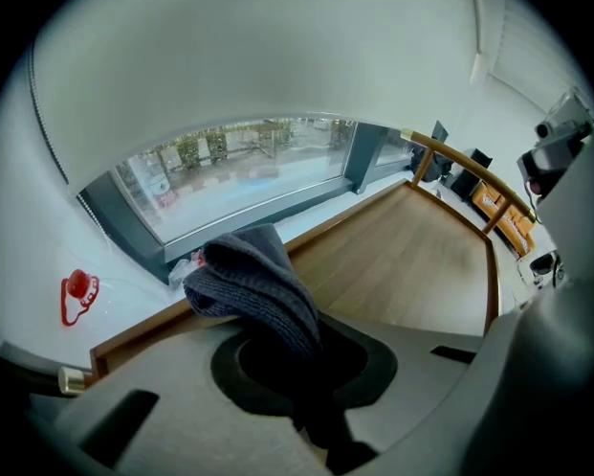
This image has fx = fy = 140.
whats closer to the camera the spot at x=369, y=243 or the cloth @ x=256, y=286
(1) the cloth @ x=256, y=286
(2) the spot at x=369, y=243
-> 1
distance from camera to the spot at x=213, y=111?
(1) 0.16 meters
(2) 0.09 meters
-> 1
which of the spot at x=381, y=147 and the spot at x=168, y=173 does the camera see from farther away
(1) the spot at x=168, y=173
(2) the spot at x=381, y=147
-> 2
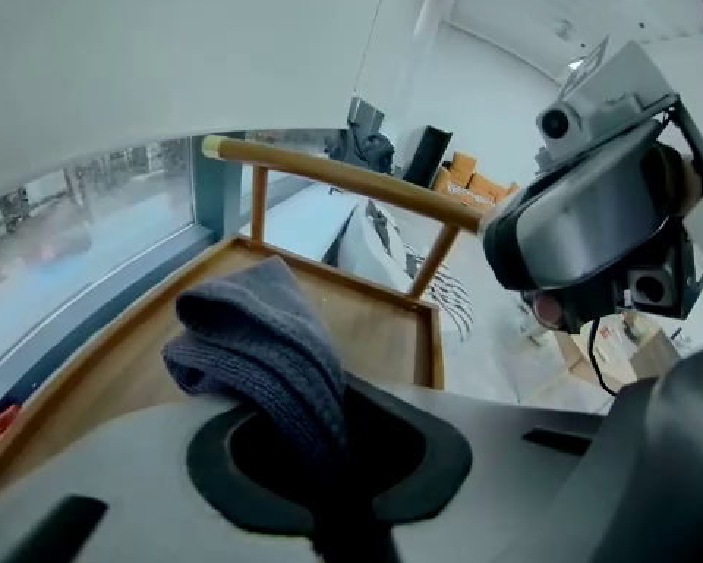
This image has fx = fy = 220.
whats closer to the camera the cloth @ x=270, y=359 or the spot at x=451, y=184
(1) the spot at x=451, y=184
(2) the cloth @ x=270, y=359
-> 2
distance from camera to the spot at x=448, y=273?
(1) 1.39 meters
(2) 1.98 meters
-> 1
which of the spot at x=457, y=98 and the spot at x=402, y=285 does the camera see from farther away
(1) the spot at x=402, y=285
(2) the spot at x=457, y=98
-> 2
